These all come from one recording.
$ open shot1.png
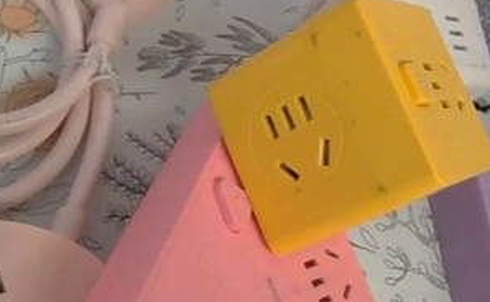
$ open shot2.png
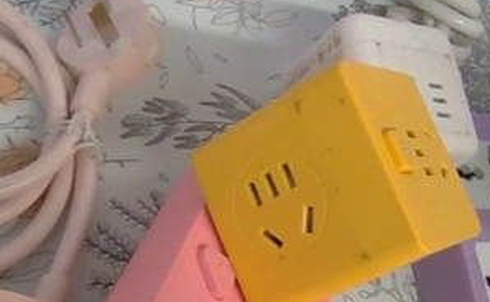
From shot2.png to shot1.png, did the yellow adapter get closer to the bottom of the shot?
No.
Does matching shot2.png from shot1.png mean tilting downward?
No.
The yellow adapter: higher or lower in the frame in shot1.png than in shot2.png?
Higher.
